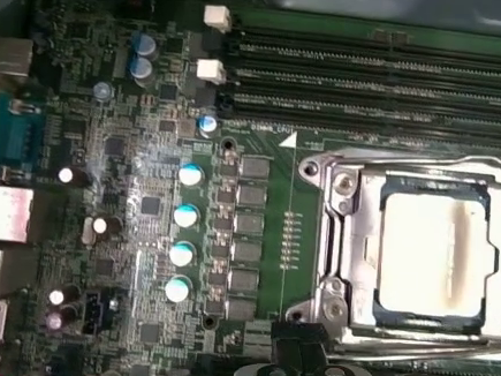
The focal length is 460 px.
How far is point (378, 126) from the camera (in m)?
0.181
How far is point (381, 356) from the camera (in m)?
0.171
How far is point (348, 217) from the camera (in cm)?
17.2
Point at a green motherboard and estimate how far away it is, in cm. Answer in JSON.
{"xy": [134, 135], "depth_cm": 17.6}
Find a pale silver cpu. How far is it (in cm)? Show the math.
Location: (425, 273)
Opposite edges: (419, 358), (423, 157)
Apparent span = √((423 - 419)² + (358 - 157)²) = 201 px
Actual span ≈ 7.7 cm
Depth = focal length × actual span / apparent span = 460 × 7.7 / 201 = 17.6 cm
